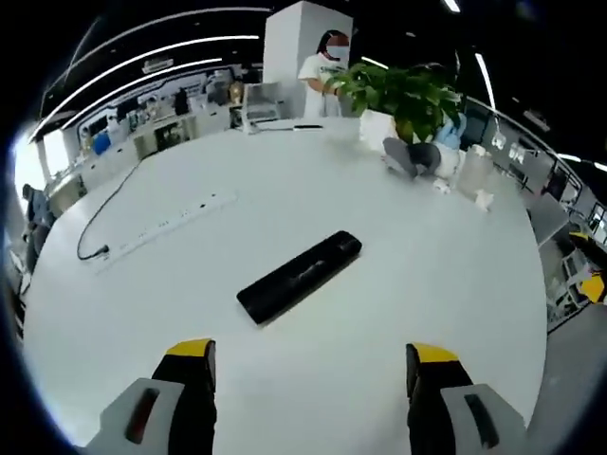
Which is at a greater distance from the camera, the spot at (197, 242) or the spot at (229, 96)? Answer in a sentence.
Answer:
The spot at (229, 96) is further.
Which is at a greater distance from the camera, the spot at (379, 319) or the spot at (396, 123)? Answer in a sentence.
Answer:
The spot at (396, 123) is further.
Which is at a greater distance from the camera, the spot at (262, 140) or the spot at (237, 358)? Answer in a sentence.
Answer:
The spot at (262, 140) is further.
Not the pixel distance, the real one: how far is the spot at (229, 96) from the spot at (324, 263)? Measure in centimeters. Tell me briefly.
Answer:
About 304.5 cm apart.
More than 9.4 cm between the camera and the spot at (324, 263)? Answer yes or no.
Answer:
yes
